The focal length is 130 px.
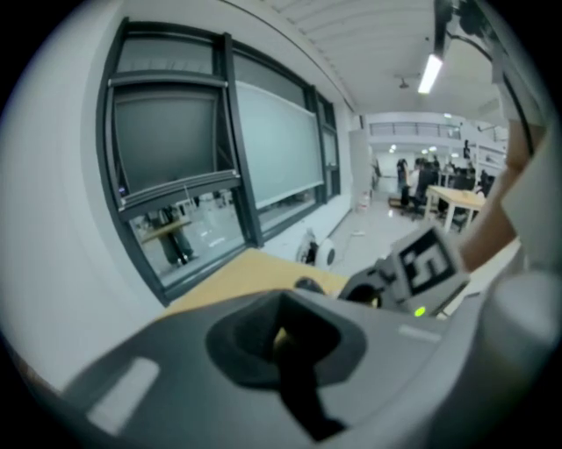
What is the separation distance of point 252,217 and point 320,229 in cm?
92.4

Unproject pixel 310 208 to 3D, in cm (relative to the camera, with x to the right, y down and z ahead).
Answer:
(43.7, -25.7, 204.4)

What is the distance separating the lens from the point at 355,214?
2444mm

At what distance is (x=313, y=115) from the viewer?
69.53 inches

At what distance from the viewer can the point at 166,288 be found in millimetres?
770

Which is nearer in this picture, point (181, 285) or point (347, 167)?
point (181, 285)

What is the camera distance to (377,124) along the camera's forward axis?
3934 mm

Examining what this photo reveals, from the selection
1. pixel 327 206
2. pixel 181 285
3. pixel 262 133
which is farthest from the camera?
pixel 327 206

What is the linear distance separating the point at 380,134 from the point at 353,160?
382.0 cm

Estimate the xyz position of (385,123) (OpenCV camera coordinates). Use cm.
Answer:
(413.5, -407.6, 370.0)

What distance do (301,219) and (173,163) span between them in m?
1.53

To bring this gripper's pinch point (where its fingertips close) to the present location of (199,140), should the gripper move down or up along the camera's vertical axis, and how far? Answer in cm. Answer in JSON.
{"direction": "up", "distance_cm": 74.3}

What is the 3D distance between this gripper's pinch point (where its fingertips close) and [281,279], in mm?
323

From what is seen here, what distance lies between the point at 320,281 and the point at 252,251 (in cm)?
33.7

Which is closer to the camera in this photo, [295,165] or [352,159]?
[295,165]

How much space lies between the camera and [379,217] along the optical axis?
2.16m

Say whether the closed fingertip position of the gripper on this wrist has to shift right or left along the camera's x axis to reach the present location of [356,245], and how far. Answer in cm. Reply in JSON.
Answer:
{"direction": "right", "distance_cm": 94.8}

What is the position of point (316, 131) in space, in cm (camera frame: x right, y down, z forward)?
(55.4, -153.3, 186.6)

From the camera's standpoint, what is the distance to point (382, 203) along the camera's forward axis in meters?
2.84

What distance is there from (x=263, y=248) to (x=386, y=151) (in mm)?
6067

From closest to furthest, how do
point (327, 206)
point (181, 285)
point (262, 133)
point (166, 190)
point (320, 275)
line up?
point (320, 275), point (166, 190), point (181, 285), point (262, 133), point (327, 206)

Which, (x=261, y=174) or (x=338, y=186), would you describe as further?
(x=338, y=186)

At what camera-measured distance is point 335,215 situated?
6.693ft

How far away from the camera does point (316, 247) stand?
125.8 centimetres

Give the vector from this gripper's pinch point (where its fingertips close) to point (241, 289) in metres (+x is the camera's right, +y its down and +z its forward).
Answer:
(-0.139, 0.154, 0.274)

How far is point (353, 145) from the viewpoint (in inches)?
88.99

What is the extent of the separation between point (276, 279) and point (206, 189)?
0.78m
